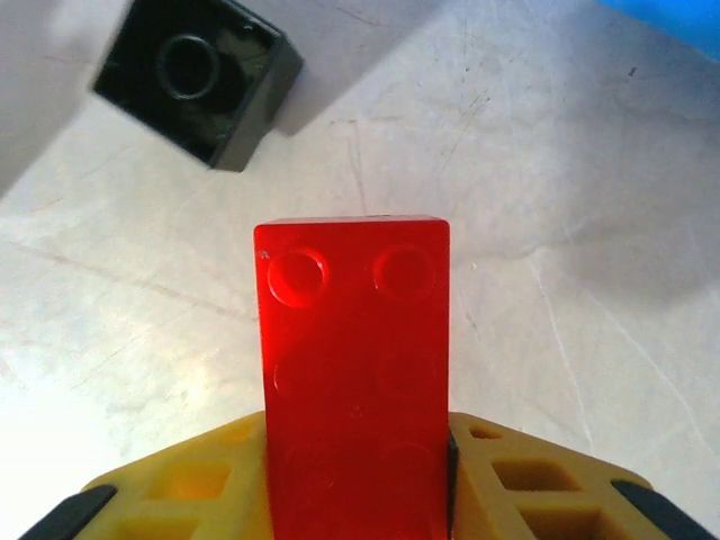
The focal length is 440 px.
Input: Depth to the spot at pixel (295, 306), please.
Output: about 7.1cm
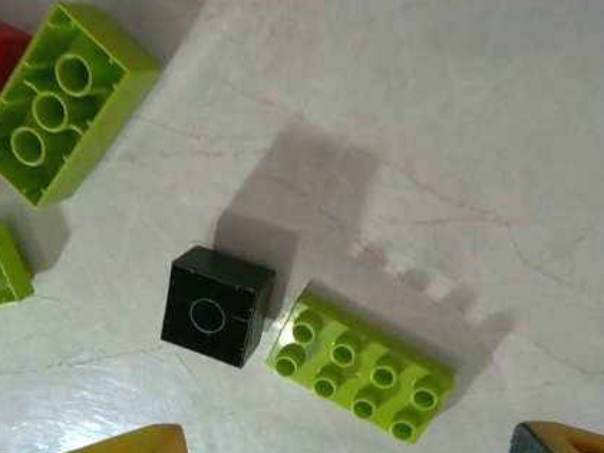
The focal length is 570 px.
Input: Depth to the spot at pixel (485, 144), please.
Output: about 17.6cm
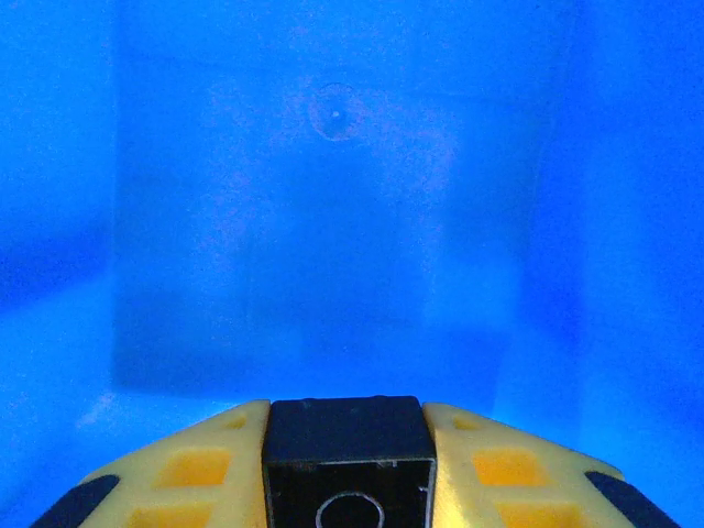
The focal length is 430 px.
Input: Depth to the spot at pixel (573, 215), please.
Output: about 11.3cm
